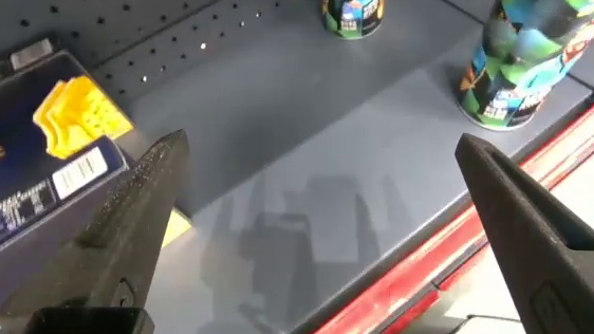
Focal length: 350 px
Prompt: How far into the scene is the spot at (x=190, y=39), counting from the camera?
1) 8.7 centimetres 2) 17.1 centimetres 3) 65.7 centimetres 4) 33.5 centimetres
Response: 4

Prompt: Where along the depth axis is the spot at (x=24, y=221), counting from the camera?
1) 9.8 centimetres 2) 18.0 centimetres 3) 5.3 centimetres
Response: 2

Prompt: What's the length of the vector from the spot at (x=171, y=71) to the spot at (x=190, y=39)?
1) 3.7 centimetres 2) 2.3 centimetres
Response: 1

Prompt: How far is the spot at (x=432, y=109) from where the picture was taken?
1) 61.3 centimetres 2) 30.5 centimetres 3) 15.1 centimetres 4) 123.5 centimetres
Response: 2

